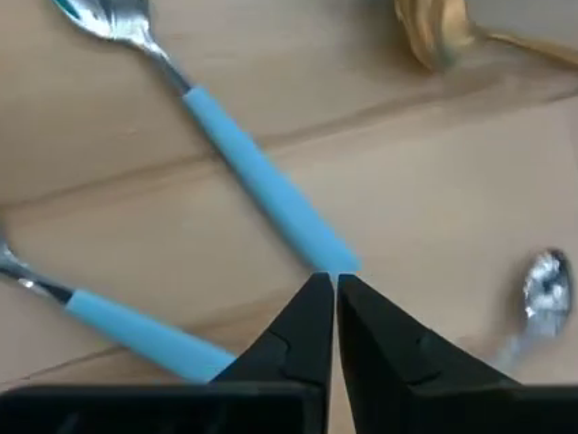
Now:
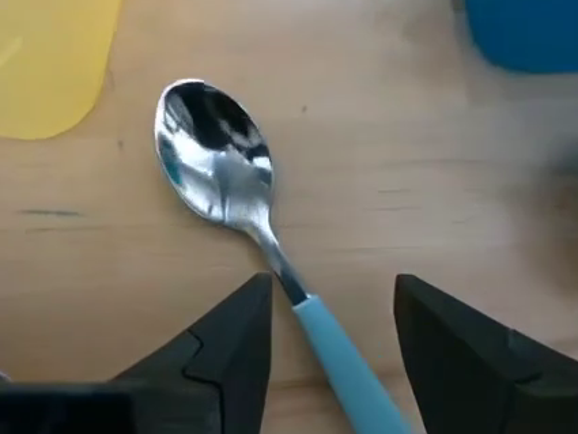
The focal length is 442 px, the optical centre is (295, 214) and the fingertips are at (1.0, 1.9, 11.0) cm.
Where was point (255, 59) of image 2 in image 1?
out of view
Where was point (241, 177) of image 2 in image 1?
out of view
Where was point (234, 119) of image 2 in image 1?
out of view
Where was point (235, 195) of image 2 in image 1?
[117, 9]
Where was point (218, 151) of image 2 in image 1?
out of view
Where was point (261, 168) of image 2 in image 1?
out of view
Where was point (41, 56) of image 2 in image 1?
out of view
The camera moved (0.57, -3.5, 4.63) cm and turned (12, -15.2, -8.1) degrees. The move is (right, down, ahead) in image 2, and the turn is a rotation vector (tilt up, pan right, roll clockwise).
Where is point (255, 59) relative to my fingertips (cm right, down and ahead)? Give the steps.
Same point in image 1: out of view, so can't triangulate
Depth ≈ 13.7 cm
Right of the camera = (x − centre x) × depth / focal length = (255 − 295) × 13.7 / 442 = -1.2 cm
Down from the camera = (y − centre y) × depth / focal length = (59 − 214) × 13.7 / 442 = -4.8 cm
From the fingertips = (right, down, depth) − fingertips = (-1.2, -4.8, 13.7) − (1.0, 1.9, 11.0) = (-2.2, -6.7, 2.7) cm
Between the fingers? no
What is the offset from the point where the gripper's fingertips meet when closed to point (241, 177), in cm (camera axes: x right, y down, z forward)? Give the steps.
Same point in image 1: out of view, so can't triangulate
Depth ≈ 12.3 cm
Right of the camera = (x − centre x) × depth / focal length = (241 − 295) × 12.3 / 442 = -1.5 cm
Down from the camera = (y − centre y) × depth / focal length = (177 − 214) × 12.3 / 442 = -1.0 cm
From the fingertips = (right, down, depth) − fingertips = (-1.5, -1.0, 12.3) − (1.0, 1.9, 11.0) = (-2.5, -2.9, 1.3) cm
Between the fingers? no
